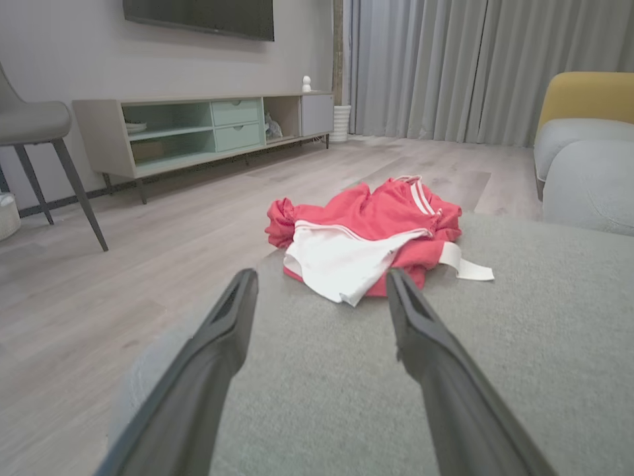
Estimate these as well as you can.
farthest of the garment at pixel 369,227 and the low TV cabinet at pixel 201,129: the low TV cabinet
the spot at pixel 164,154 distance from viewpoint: 1992 mm
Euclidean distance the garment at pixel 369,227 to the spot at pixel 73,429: 655 mm
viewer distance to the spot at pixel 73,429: 564 mm
